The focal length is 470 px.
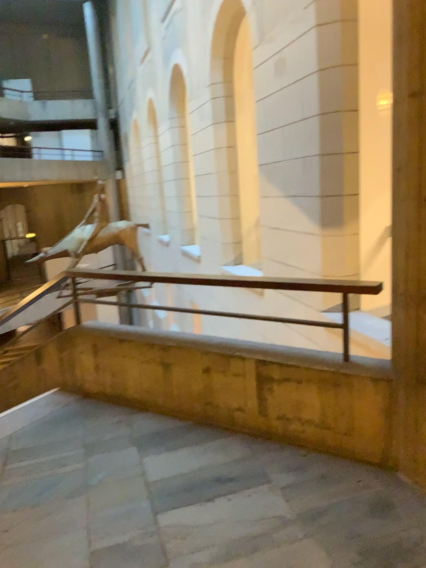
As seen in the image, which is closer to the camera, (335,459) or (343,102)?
(335,459)

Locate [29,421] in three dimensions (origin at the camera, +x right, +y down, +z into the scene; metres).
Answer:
(-1.25, 0.98, 3.21)

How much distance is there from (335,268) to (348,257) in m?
0.18

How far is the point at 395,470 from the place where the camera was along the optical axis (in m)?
2.37

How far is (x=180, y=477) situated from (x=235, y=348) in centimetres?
81

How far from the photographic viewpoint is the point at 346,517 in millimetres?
2078

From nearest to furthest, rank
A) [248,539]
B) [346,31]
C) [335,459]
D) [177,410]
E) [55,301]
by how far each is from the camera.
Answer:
[248,539] < [335,459] < [177,410] < [55,301] < [346,31]

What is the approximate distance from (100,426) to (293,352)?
4.52 feet

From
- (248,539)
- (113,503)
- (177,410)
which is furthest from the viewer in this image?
(177,410)

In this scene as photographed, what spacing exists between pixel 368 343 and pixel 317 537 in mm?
2087

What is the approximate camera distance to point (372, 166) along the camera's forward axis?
474cm

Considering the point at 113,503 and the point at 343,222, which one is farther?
the point at 343,222

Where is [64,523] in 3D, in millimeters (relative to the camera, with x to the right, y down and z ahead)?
(-684, 1138, 2178)

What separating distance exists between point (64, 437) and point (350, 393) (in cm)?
178

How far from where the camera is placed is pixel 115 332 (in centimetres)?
340

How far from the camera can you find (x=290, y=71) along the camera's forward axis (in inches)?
187

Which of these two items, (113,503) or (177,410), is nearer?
(113,503)

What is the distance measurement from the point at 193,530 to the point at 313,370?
102cm

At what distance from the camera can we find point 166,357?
316 centimetres

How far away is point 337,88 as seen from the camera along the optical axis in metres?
4.39

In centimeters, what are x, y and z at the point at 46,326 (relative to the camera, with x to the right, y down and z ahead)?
(-140, 41, 399)

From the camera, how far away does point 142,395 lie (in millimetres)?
3332

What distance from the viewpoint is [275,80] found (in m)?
4.96
